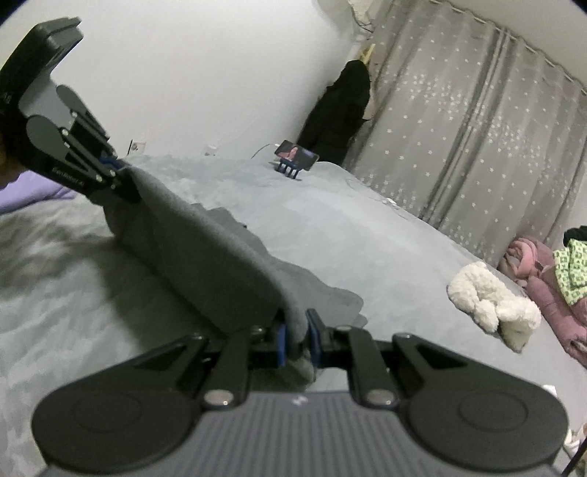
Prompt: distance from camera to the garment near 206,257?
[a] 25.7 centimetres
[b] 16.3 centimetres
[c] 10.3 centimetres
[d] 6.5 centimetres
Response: b

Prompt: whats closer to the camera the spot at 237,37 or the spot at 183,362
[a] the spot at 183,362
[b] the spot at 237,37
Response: a

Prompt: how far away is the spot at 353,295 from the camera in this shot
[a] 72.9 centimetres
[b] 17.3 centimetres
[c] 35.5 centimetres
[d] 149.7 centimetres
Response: c

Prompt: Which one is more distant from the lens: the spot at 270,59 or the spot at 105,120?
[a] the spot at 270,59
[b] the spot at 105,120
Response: a

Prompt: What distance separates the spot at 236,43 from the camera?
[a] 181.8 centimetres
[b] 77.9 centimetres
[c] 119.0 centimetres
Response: c

